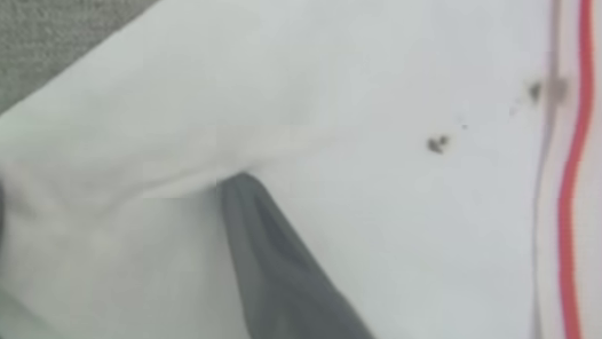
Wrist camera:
Tell me if the surface at <280, 34> is beyond 5.3 centimetres from the camera. Yes or no? yes
So how far away from us is the surface at <205, 200> in this picture? In centimetres, please. roughly 10.8 centimetres
Tell me if the surface at <86, 228> is beyond 6 centimetres from the camera. Yes or no? yes
closest to cam between the surface at <533, 85> and the surface at <222, 221>? the surface at <222, 221>
